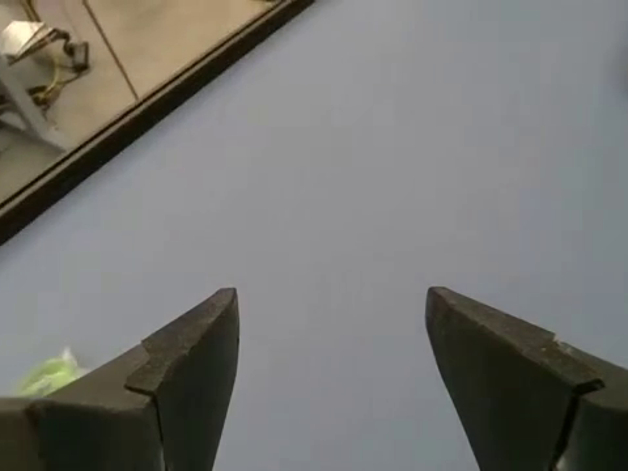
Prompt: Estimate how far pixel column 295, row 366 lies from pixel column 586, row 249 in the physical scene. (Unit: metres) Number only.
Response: 0.175

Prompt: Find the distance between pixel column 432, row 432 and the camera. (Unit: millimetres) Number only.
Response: 187

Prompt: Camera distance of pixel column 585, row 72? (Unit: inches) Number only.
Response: 14.2

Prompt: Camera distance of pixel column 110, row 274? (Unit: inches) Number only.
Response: 10.5

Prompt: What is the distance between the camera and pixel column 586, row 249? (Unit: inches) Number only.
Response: 9.6

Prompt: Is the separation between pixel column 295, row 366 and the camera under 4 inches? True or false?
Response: false

